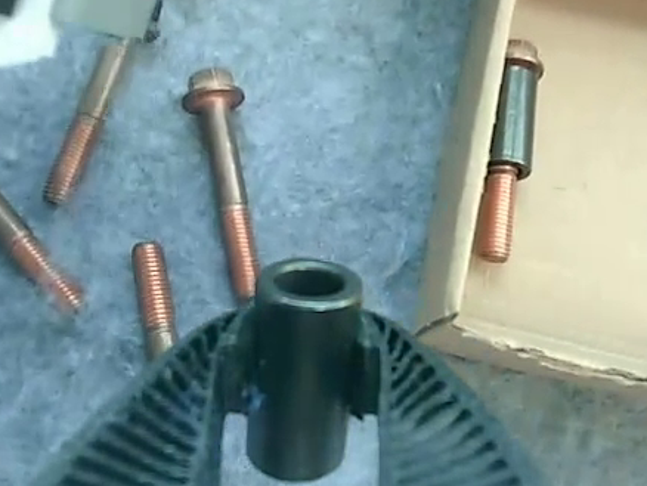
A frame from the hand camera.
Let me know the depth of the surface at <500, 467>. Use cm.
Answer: Around 8.7 cm.
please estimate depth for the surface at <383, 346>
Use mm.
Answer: Around 112 mm.
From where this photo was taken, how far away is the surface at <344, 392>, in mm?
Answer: Around 116 mm.
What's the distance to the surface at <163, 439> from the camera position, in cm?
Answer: Around 9.2 cm.
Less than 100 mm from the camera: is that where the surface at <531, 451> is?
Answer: No.
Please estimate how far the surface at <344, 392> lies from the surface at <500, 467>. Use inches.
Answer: Around 1.4 in.
